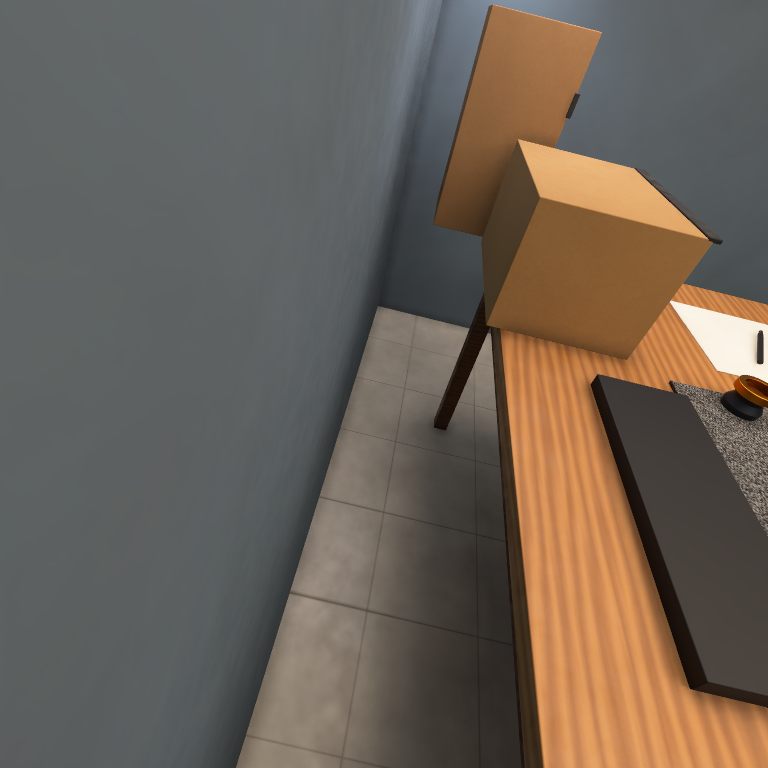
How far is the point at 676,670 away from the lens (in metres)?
0.45

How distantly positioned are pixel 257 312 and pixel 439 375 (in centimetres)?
165.4

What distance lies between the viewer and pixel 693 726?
41.6cm

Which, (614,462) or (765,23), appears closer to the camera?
(614,462)

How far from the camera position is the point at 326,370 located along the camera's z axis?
772 mm

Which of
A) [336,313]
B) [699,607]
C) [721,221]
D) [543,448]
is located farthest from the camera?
[721,221]

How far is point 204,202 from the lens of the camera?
19.3 centimetres

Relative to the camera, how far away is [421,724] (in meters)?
0.99

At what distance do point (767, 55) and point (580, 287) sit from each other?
1411 millimetres

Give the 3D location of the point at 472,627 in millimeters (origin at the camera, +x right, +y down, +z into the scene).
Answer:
(237, 653, 1162)

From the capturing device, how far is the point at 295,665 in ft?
3.36

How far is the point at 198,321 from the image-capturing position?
0.709 feet

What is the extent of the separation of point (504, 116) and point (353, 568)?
1233 millimetres

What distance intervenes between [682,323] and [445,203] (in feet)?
2.21

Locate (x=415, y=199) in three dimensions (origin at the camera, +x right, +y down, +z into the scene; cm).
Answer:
(13.7, -80.0, 187.9)

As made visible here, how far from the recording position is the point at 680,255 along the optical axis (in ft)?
2.43

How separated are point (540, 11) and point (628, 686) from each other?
6.076ft

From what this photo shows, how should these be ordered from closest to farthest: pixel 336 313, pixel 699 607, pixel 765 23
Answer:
1. pixel 699 607
2. pixel 336 313
3. pixel 765 23

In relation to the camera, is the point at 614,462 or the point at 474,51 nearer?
the point at 614,462

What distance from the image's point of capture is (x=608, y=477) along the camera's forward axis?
0.64m

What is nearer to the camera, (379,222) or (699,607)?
(699,607)

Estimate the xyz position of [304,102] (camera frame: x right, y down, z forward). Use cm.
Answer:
(-5.4, -19.2, 29.6)

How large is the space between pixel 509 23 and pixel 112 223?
3.704 feet
